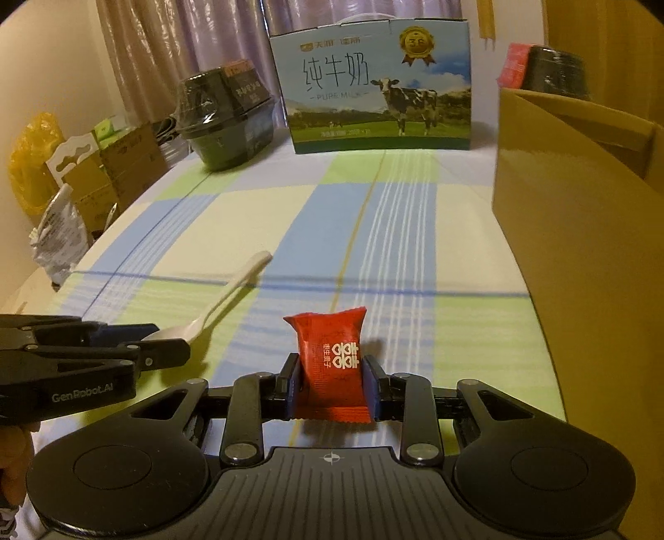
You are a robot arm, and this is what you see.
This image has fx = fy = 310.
**Of the spot at (136, 170) and the red packet at (332, 366), which one is farther from the camera?
Options: the spot at (136, 170) | the red packet at (332, 366)**
the spot at (136, 170)

**what's the gap in depth from the spot at (133, 493) to the spot at (120, 396)
Options: 0.820 m | 0.172 m | 0.375 m | 0.079 m**
0.079 m

**What is the depth value of the spot at (485, 81)?
Options: 0.764 m | 1.642 m | 1.120 m**
0.764 m

**Guess how far the spot at (259, 312) is from the lens.
Options: 0.238 m | 0.413 m**
0.238 m

**Tell me which of the spot at (526, 355) and the spot at (338, 92) sits nearer to the lens.
Options: the spot at (526, 355) | the spot at (338, 92)**
the spot at (526, 355)

